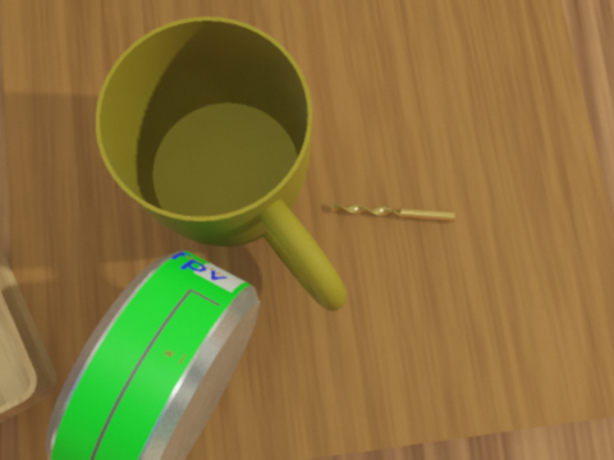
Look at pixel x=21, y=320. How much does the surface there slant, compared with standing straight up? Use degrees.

About 0 deg

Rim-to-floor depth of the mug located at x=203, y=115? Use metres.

About 0.063 meters

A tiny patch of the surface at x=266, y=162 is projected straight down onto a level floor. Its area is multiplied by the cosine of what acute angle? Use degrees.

About 0 deg

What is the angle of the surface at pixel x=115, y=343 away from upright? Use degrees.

About 82 deg

